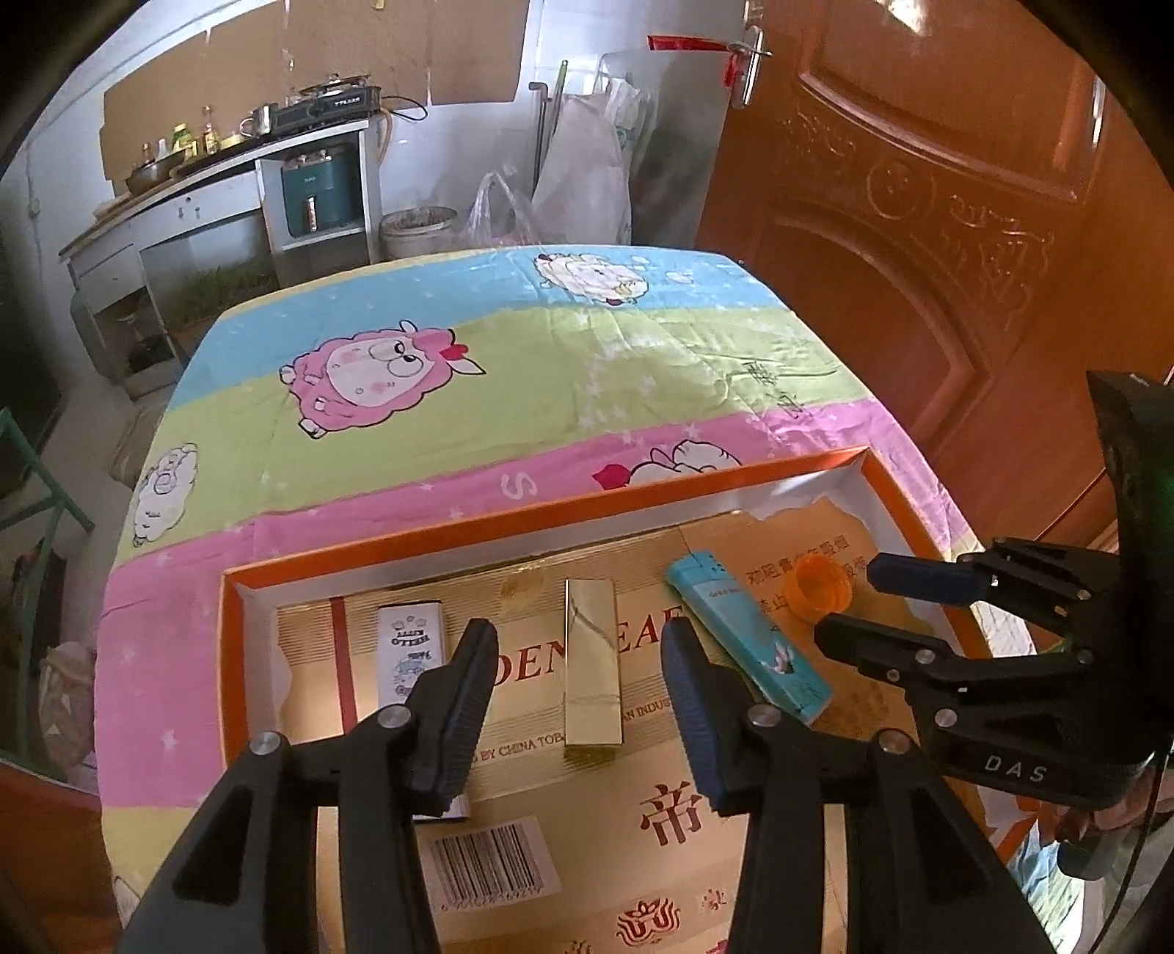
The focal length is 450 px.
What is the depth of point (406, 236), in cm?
121.6
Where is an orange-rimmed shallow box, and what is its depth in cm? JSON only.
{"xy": [513, 518], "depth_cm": 15.7}
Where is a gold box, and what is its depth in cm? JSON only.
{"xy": [590, 661], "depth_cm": 13.9}
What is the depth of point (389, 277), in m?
0.32
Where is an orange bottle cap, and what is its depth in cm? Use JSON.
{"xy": [818, 588], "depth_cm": 17.8}
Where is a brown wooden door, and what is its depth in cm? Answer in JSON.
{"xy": [917, 220], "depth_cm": 35.9}
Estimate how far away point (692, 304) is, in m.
0.34
